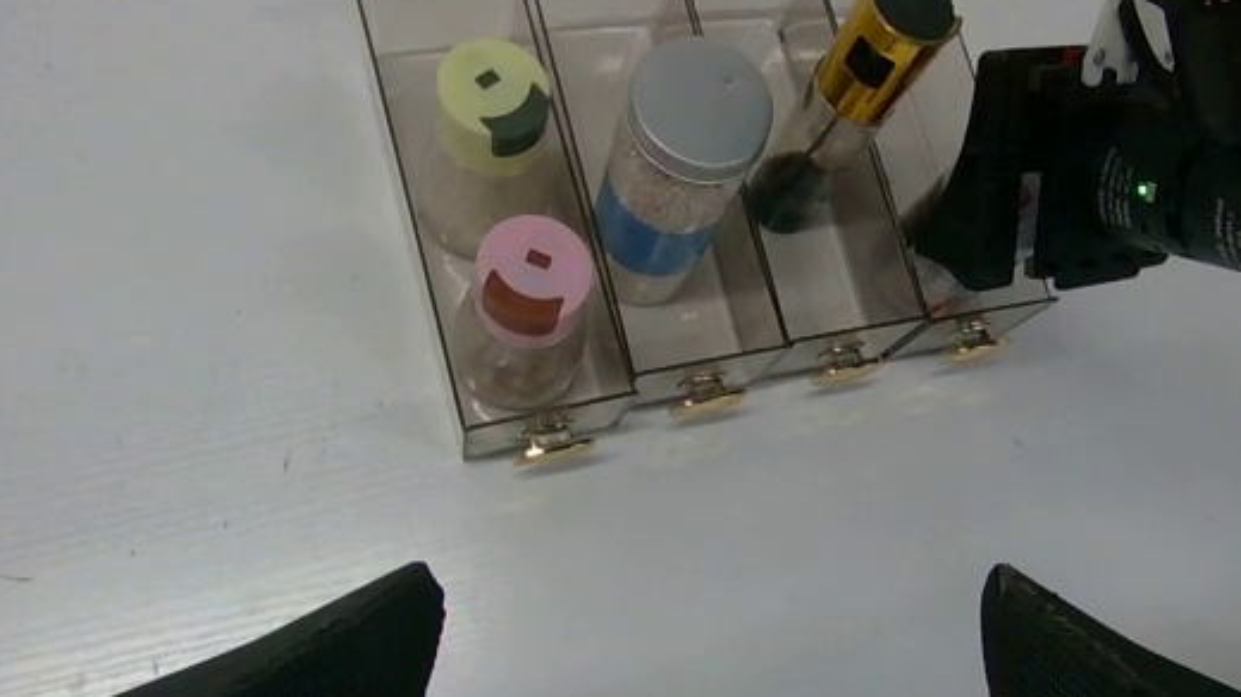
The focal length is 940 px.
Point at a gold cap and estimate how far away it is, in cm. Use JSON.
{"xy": [898, 27], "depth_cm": 37.6}
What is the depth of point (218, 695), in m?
0.091
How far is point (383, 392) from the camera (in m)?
0.455
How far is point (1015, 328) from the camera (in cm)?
57.0
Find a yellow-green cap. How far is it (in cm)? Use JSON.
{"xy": [490, 82], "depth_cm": 38.8}
